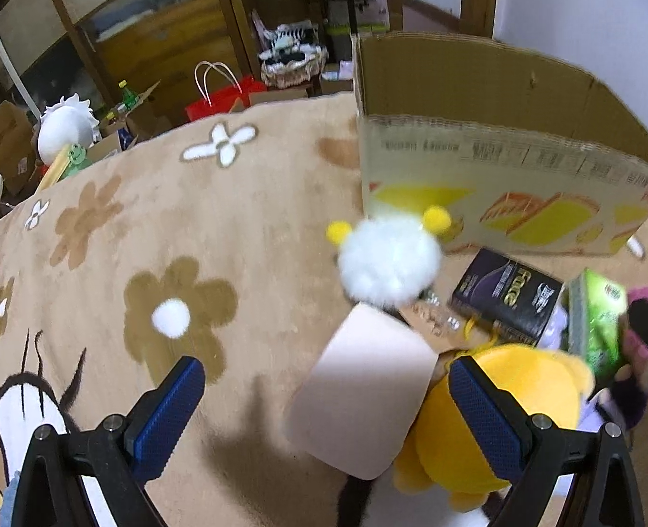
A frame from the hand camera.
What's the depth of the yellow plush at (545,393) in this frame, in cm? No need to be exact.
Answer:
10 centimeters.
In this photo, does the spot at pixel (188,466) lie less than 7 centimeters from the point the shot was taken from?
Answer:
No.
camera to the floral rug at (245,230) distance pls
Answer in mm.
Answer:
234 millimeters.
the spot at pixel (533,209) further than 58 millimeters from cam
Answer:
Yes.
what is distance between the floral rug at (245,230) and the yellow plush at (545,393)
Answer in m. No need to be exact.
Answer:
0.23 meters.
